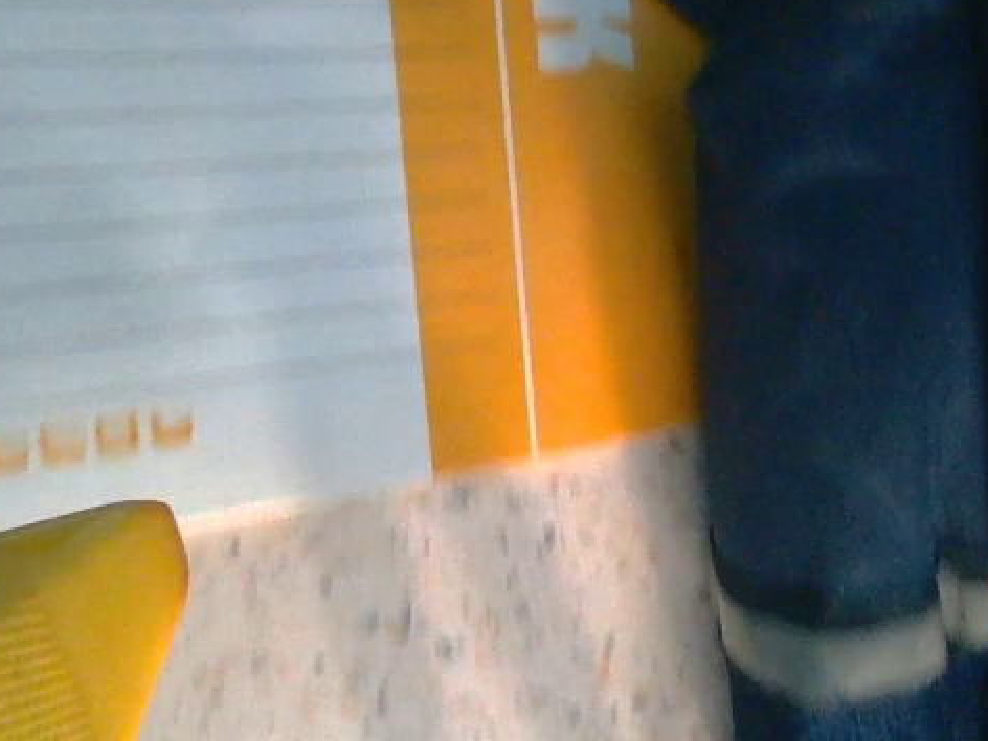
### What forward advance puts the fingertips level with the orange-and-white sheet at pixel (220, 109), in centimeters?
5.0

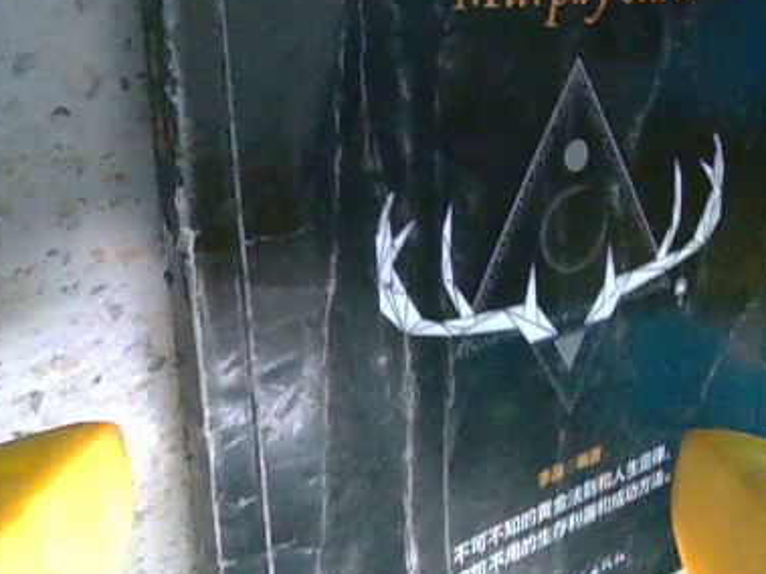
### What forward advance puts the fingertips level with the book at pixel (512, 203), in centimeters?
5.5

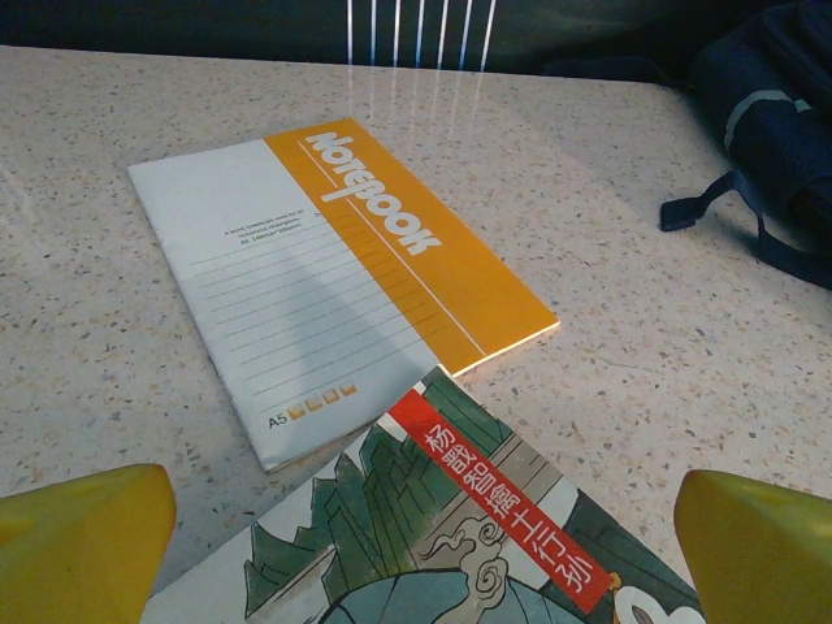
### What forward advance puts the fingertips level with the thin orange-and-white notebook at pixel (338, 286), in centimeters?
14.3

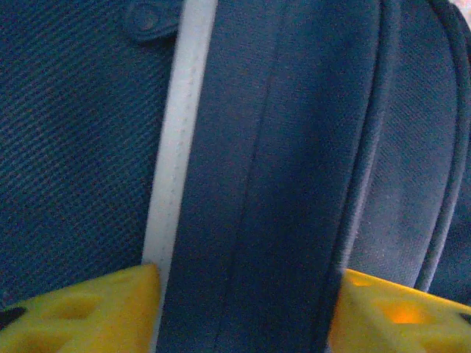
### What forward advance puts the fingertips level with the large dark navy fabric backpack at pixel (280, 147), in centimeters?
2.1

